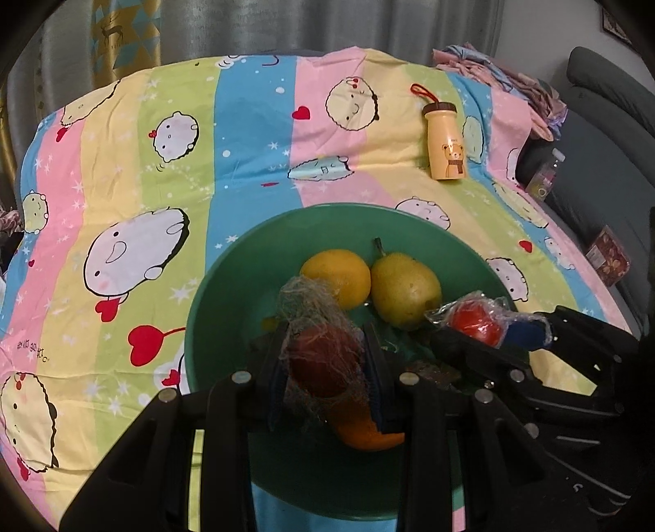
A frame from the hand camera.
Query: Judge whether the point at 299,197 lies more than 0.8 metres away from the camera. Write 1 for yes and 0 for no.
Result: 0
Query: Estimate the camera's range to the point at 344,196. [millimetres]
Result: That's 328 millimetres.
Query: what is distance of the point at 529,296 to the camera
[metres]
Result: It's about 0.235 metres away.
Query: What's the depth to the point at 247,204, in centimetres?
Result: Around 30.9 centimetres.
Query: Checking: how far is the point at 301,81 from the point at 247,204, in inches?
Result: About 8.7 inches apart.
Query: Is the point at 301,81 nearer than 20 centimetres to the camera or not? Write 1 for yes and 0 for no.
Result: 0
